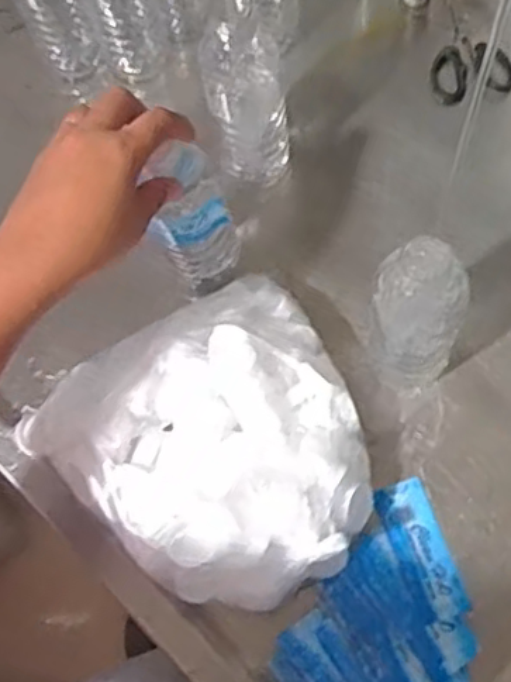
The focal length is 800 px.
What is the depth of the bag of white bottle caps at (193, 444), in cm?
54.3
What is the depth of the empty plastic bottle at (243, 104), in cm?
60.0
